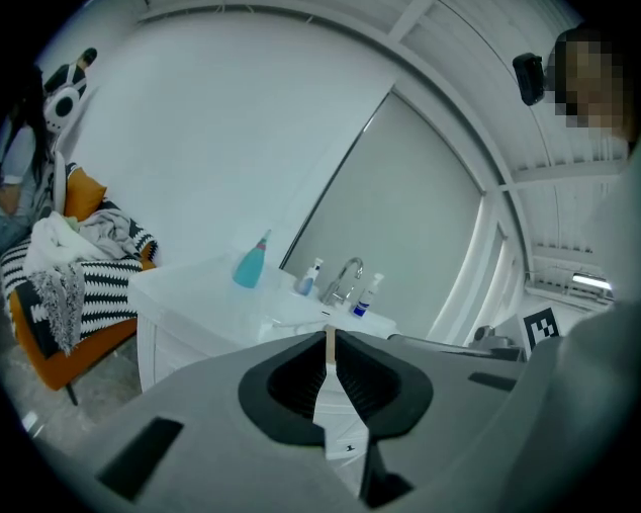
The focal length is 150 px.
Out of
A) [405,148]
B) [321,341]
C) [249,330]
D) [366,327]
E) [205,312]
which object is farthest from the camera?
[405,148]

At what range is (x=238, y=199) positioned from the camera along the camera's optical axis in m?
0.625

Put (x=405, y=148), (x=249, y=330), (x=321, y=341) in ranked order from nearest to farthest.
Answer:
(x=321, y=341) < (x=249, y=330) < (x=405, y=148)

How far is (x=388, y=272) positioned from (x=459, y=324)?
1.071 m

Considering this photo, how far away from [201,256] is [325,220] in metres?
0.689

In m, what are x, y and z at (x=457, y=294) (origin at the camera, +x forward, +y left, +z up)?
(1.210, -1.386, -0.393)

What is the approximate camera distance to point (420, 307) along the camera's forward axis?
118.3 centimetres

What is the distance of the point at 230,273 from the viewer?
0.484 meters

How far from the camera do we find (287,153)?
2.098 ft

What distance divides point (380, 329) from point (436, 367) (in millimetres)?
836

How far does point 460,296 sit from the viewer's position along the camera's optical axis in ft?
3.850

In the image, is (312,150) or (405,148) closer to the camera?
(312,150)

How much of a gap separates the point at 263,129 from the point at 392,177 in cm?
88.6

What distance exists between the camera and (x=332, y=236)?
929mm

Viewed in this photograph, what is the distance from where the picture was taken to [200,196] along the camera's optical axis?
0.585m

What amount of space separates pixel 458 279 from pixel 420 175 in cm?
113.2

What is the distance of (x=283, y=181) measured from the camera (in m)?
0.655

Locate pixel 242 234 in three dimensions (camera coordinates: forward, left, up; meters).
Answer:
(0.647, 0.355, 0.101)

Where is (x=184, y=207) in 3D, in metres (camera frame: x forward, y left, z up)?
(0.574, 0.650, 0.231)

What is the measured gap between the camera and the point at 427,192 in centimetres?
105.0

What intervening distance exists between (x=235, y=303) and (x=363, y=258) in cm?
82.3

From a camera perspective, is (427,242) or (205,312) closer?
(205,312)

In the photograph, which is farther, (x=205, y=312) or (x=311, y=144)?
(x=311, y=144)
